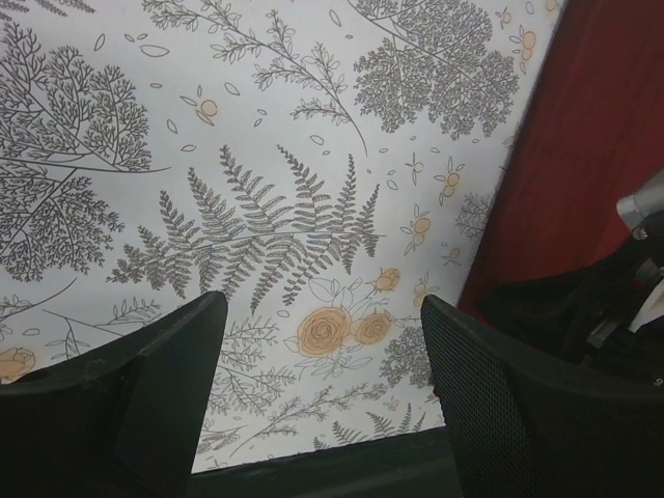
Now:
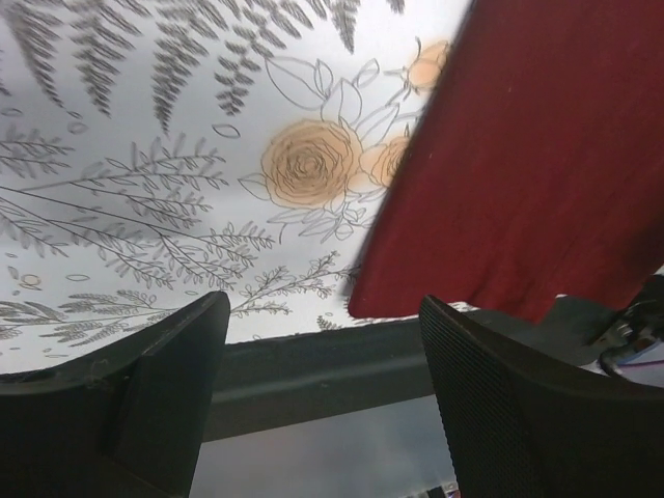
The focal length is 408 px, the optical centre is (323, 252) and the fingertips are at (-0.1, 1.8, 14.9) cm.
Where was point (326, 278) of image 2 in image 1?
[323, 406]
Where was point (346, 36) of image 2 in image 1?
[347, 268]
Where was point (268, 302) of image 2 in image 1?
[284, 425]
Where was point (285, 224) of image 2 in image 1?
[304, 367]
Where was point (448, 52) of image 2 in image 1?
[395, 272]
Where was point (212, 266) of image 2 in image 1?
[255, 397]
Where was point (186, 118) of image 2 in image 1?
[264, 308]
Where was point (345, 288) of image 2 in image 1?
[335, 414]
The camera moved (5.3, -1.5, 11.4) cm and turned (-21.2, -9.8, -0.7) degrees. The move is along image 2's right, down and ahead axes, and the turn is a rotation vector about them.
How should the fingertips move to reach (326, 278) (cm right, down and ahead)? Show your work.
In image 1: (323, 406)
Lens distortion: small
Without the rotation = (323, 406) rotated by (21.2, 9.8, 0.7) degrees = (391, 249)
Shift in x = 391 - 326 = 65 px
Pixels from centre = 391 - 323 = 68 px
Depth = (focal length * move right - pixels from centre * move ahead) / shift = (408 * 5.3 - 68 * 11.4) / 65 = (2162.4 - 775.2) / 65 = 1387.2 / 65 = 21.3 cm
Right of the camera = (x - centre x) * depth / focal length = (326 - 323) * 21.3 / 408 = 0.2 cm
Down from the camera = (y - centre y) * depth / focal length = (278 - 252) * 21.3 / 408 = 1.4 cm
From the fingertips = (right, down, depth) - fingertips = (0.2, 1.4, 21.3) - (-0.1, 1.8, 14.9) = (0.3, -0.4, 6.4) cm
Would closing now pinch that exact spot? no
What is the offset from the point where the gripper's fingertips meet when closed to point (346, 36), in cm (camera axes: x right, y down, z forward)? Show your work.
In image 1: (347, 268)
Lens distortion: small
Without the rotation = (347, 268) rotated by (21.2, 9.8, 0.7) degrees = (424, 111)
Shift in x = 424 - 346 = 78 px
Pixels from centre = 424 - 323 = 101 px
Depth = (focal length * move right - pixels from centre * move ahead) / shift = (408 * 5.3 - 101 * 11.4) / 78 = (2162.4 - 1151.4) / 78 = 1011 / 78 = 13.0 cm
Right of the camera = (x - centre x) * depth / focal length = (346 - 323) * 13.0 / 408 = 0.7 cm
Down from the camera = (y - centre y) * depth / focal length = (36 - 252) * 13.0 / 408 = -6.9 cm
From the fingertips = (right, down, depth) - fingertips = (0.7, -6.9, 13.0) - (-0.1, 1.8, 14.9) = (0.8, -8.7, -1.9) cm
Would closing now pinch that exact spot? no
